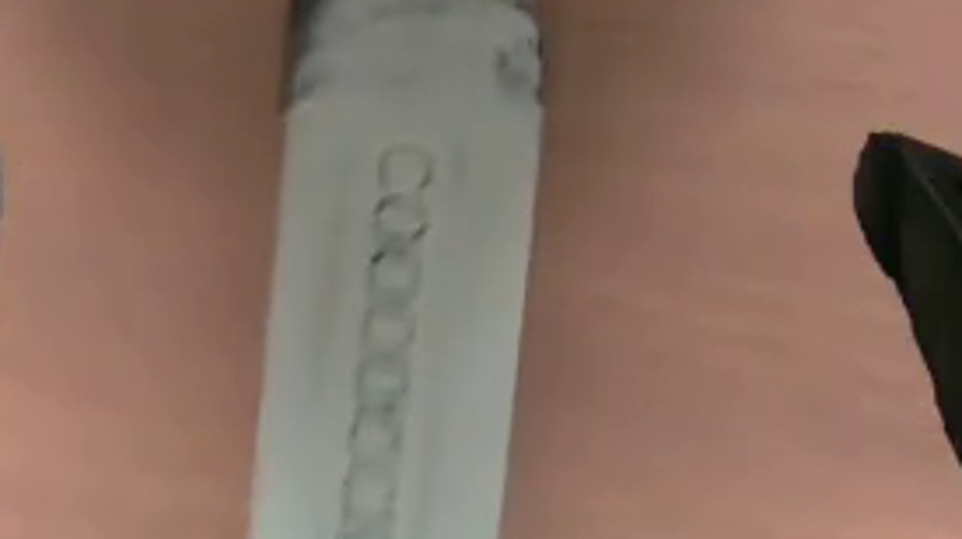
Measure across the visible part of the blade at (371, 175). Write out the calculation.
Actual span ~ 4.7 cm
Endpoints: (284, 168), (531, 188)
Span in the image = sqrt((531 - 284)**2 + (188 - 168)**2) = 248 px
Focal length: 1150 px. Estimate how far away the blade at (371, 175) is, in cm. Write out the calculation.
Depth = focal length * actual span / span in the image = 1150 * 4.7 / 248 = 21.8 cm
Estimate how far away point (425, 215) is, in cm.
21.3
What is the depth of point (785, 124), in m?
0.235
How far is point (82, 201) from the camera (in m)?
0.227
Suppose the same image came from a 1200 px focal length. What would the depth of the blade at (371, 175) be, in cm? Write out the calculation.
Depth = focal length * actual span / span in the image = 1200 * 4.7 / 248 = 22.7 cm
